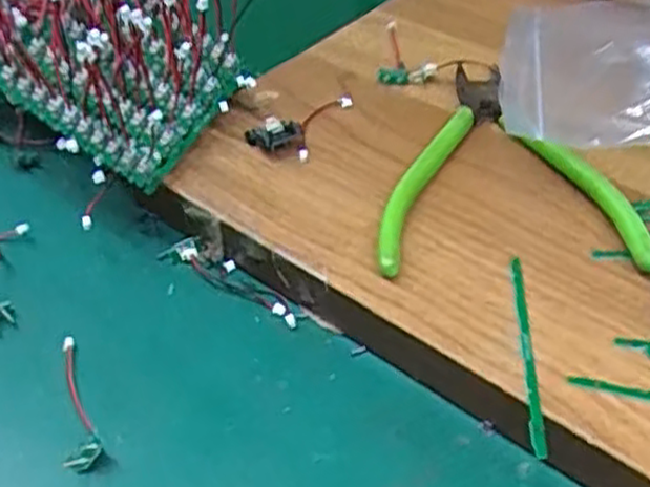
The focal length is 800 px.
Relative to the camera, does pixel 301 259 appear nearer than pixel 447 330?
No

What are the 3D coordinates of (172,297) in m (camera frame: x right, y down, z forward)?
(-0.067, 0.024, 0.352)

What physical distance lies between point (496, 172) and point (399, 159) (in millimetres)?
43

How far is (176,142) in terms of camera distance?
371 mm

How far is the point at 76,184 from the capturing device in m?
0.419

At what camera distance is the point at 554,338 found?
286 mm

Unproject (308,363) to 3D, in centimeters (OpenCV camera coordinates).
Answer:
(-0.7, 4.8, 31.9)

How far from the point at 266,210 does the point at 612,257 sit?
0.145 m

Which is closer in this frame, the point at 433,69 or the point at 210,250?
the point at 210,250

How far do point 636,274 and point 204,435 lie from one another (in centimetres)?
17.4

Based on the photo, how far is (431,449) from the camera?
0.289 meters

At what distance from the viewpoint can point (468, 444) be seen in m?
0.289

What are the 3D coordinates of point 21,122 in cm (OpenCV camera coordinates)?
(-17.0, -6.8, 45.1)

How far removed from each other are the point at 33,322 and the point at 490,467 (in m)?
0.198

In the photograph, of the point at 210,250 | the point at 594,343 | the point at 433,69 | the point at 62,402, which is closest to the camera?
the point at 594,343

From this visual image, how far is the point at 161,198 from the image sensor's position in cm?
38.9

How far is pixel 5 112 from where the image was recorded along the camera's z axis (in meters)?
0.450

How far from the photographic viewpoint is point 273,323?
1.096 ft

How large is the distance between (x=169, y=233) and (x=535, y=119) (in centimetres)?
17.3

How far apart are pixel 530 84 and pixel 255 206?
132mm

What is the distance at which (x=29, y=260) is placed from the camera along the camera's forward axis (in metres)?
0.379

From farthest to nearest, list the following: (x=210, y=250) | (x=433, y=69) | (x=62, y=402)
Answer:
(x=433, y=69)
(x=210, y=250)
(x=62, y=402)
